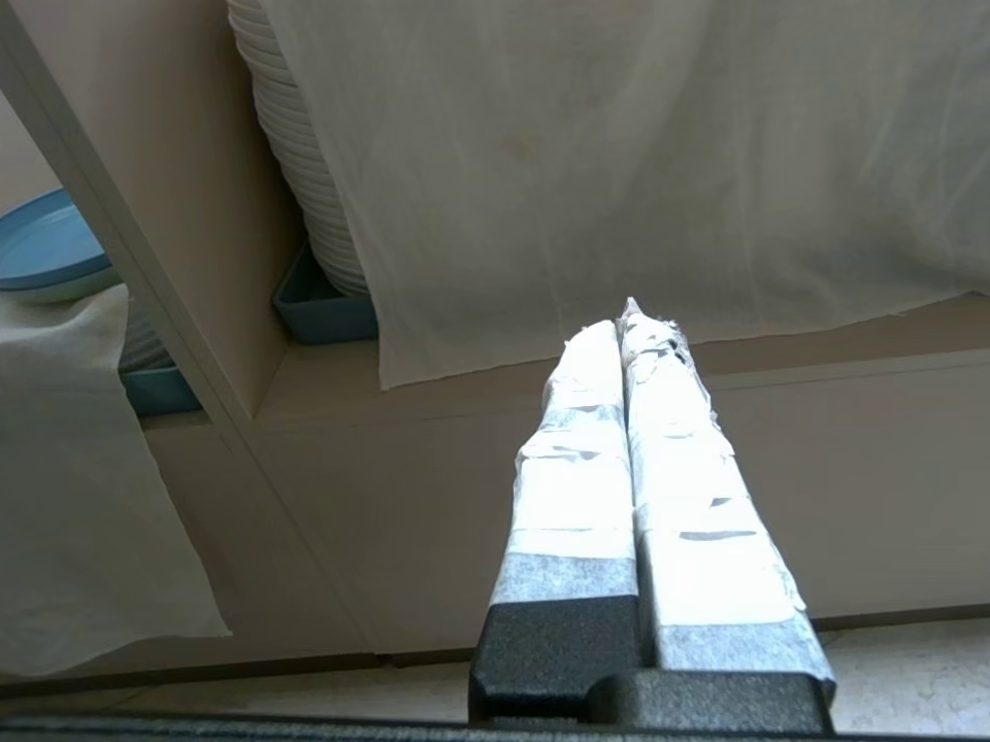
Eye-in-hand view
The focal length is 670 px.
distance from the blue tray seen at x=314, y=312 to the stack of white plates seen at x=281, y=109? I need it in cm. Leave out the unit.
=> 15.3
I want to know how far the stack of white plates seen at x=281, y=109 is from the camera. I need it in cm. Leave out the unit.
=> 45.9
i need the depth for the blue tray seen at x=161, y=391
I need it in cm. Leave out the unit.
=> 48.8
